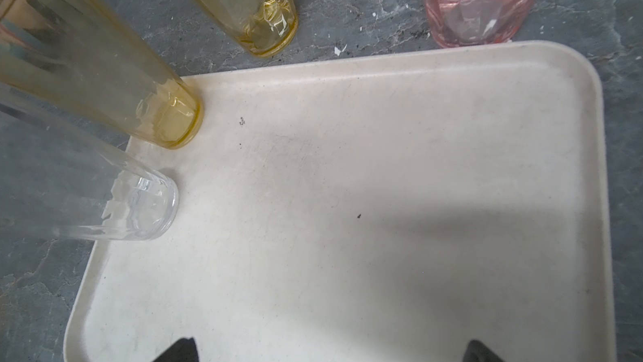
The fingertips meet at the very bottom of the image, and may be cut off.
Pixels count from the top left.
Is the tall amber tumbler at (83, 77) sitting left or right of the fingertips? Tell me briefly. Left, as far as I can tell.
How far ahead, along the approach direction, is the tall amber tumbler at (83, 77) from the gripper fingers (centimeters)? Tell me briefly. 13.7 centimetres from the fingertips.
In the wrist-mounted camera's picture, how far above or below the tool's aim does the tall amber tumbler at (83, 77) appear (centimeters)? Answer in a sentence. Go 7.1 centimetres up.
